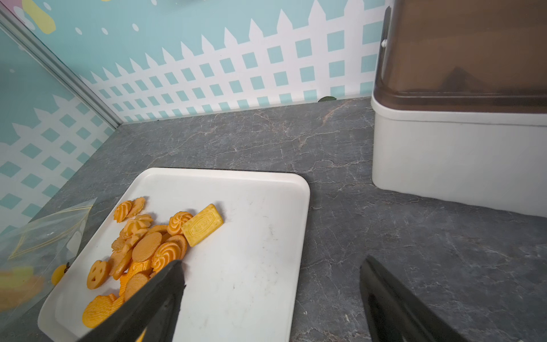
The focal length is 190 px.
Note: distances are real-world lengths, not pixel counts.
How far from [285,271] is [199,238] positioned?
13.6 centimetres

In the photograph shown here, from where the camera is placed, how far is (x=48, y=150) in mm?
566

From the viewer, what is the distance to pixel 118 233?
35.7 cm

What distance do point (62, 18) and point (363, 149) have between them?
0.755 m

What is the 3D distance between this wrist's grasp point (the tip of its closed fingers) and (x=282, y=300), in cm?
15.1

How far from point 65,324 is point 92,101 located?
2.074 feet

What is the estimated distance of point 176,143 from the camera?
0.488 m

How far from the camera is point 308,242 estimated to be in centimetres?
24.6

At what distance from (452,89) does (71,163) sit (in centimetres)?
90.6

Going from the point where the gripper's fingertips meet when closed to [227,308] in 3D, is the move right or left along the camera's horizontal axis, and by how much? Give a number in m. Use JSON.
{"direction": "left", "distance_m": 0.050}

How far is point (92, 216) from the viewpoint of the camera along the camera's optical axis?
41.5 cm

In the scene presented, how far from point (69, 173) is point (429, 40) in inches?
35.12

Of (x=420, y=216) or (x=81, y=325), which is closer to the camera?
(x=420, y=216)

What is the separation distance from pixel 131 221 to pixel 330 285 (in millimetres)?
329

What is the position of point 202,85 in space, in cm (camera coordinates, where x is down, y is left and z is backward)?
(-20.1, 18.1, -51.9)

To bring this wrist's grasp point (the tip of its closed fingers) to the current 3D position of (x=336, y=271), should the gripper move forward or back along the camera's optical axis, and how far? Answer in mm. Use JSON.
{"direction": "forward", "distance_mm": 123}

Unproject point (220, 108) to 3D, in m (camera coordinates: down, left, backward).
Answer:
(-0.155, 0.140, -0.559)

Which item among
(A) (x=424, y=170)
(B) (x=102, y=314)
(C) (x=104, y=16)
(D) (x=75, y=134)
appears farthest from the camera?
(D) (x=75, y=134)

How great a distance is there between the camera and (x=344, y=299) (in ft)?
0.659

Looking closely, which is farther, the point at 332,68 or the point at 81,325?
the point at 332,68

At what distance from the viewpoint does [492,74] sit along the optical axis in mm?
126

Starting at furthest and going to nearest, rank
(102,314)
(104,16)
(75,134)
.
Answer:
(75,134), (104,16), (102,314)

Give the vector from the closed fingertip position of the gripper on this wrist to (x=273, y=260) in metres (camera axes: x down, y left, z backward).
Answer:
(0.062, -0.005, -0.148)

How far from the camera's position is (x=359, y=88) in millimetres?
423

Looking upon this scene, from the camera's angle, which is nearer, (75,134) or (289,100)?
(289,100)

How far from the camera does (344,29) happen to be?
35.2 centimetres

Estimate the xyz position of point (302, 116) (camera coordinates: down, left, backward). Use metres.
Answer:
(-0.096, -0.072, -0.403)
